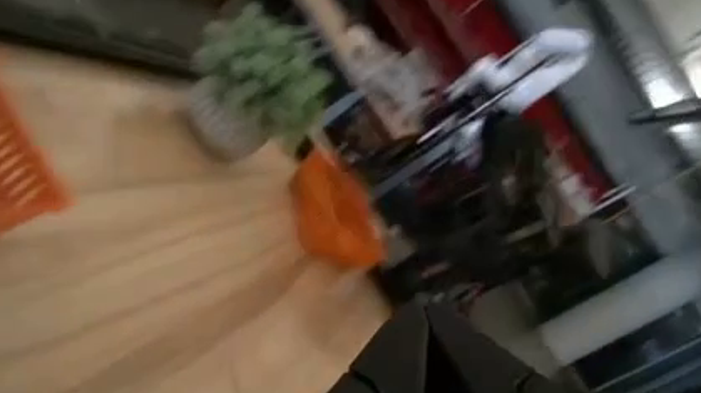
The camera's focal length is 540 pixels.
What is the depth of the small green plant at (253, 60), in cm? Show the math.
Actual size: about 13.8 cm
Opposite edges: (206, 30), (323, 105)
Size in the image = sqrt((323 - 206)^2 + (105 - 30)^2) = 139 px
Distance = focal length * actual size / size in the image = 540 * 13.8 / 139 = 53.6 cm
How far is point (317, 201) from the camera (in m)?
0.678
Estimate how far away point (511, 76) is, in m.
2.508
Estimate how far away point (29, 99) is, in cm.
38.7
